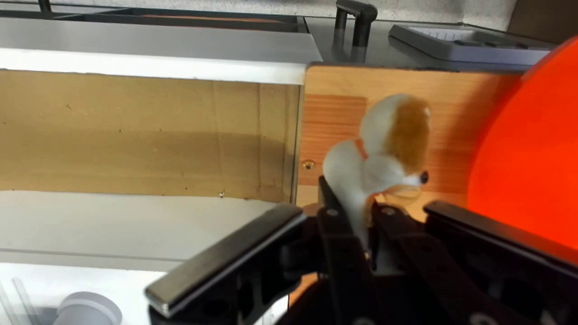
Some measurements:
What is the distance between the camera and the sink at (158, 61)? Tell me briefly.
The camera is 182 millimeters from the sink at (158, 61).

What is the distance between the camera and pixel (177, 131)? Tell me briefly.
The camera is 300 millimeters from pixel (177, 131).

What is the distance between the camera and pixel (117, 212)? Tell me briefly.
The camera is 302 millimeters from pixel (117, 212).

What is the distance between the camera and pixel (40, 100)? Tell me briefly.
The camera is 287 millimeters from pixel (40, 100).

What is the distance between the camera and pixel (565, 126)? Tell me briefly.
The camera is 167 millimeters from pixel (565, 126).

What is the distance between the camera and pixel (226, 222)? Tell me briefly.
The camera is 301 millimeters from pixel (226, 222).

